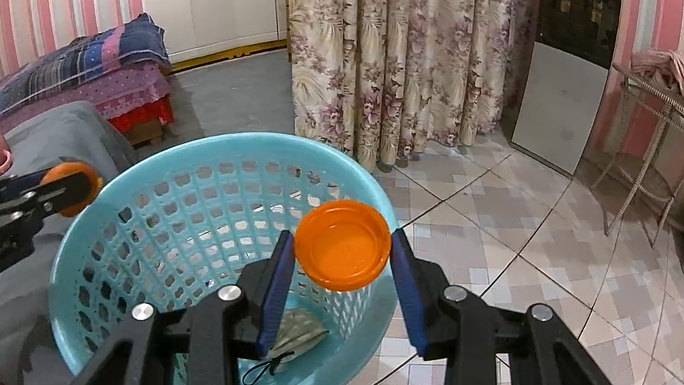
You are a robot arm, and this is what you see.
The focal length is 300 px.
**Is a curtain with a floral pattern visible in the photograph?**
Yes, a curtain with a floral pattern is visible.

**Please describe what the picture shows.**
A black gripper holds a round orange object above a light blue perforated basket in a room with a tiled floor, a floral curtain and pink striped walls.

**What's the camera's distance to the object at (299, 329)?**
approx. 312 mm

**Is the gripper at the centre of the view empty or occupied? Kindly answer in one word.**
Occupied

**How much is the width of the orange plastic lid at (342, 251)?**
approx. 40 mm

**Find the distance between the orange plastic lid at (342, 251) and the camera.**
approx. 120 mm

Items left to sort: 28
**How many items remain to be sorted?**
28 items

